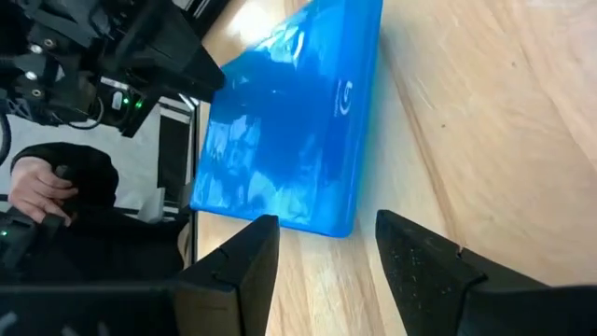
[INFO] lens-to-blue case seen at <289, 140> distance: 18.5 cm
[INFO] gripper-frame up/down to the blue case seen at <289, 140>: 0.8 cm up
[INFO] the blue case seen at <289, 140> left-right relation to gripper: left
